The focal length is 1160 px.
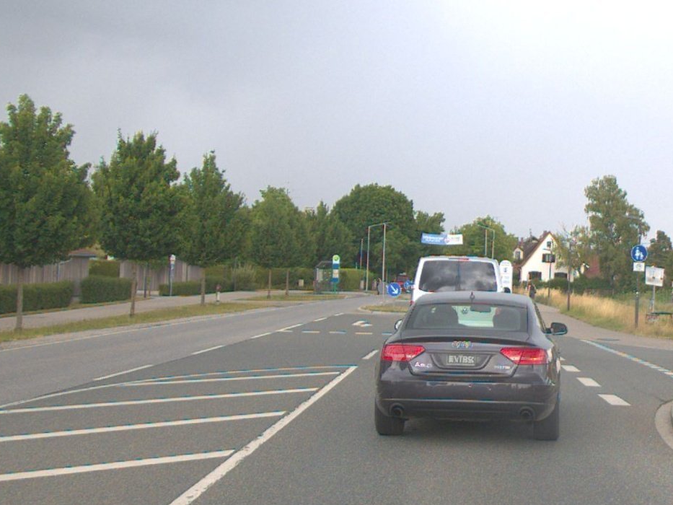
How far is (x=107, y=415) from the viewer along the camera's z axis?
13.1 m

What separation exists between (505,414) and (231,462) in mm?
2432

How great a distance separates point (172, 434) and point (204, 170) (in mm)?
49535

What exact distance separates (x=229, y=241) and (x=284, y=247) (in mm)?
19544

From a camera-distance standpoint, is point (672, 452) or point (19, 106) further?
point (19, 106)

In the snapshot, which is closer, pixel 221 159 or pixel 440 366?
pixel 440 366

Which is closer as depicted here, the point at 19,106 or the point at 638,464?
the point at 638,464

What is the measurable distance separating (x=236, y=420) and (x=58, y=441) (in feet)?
7.03

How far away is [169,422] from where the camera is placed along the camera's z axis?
12.5 m

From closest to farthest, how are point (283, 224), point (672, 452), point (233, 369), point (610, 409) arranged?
1. point (672, 452)
2. point (610, 409)
3. point (233, 369)
4. point (283, 224)

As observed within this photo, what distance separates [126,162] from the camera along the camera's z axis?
48655mm

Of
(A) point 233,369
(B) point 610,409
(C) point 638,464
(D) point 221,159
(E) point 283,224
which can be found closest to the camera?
(C) point 638,464

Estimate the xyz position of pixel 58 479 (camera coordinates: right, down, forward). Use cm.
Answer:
(-214, 168, 938)

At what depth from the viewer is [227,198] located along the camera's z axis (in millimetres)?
60371

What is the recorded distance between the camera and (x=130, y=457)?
1018cm

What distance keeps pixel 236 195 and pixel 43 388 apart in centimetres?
4441

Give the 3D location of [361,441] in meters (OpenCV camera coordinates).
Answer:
(0.24, 1.72, 11.12)

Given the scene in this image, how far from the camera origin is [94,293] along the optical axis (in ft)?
202

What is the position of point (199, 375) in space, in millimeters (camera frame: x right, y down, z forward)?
(-2104, 1822, 18425)

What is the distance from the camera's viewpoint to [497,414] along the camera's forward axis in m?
10.3

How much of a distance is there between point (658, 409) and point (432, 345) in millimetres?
4867

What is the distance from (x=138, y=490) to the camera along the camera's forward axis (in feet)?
28.1

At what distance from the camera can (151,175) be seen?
47.8m
